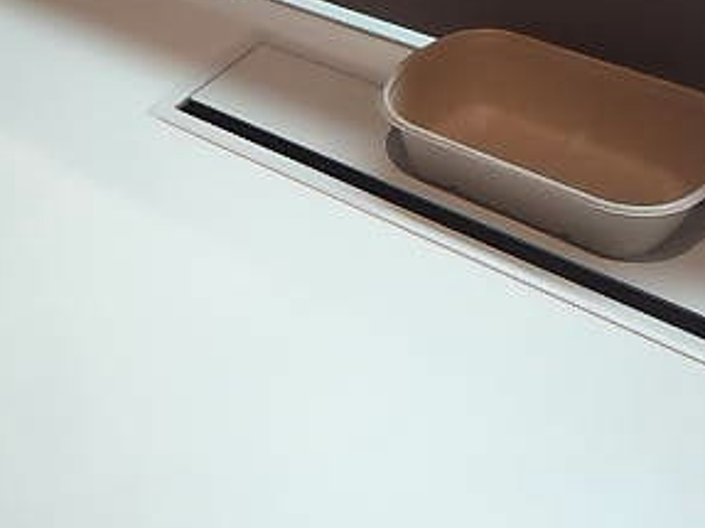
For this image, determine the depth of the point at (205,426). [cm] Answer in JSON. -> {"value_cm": 53.6}
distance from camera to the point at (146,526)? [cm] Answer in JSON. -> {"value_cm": 49.6}
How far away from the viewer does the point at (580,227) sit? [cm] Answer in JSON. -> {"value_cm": 60.3}
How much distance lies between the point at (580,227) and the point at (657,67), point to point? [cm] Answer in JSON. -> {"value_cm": 11.3}
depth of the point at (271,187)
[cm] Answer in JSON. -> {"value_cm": 66.4}
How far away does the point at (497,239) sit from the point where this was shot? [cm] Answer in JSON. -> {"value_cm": 62.6}
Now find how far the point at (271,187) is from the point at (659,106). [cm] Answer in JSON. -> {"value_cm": 22.2}
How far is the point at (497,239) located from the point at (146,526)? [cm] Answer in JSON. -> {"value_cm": 25.1}
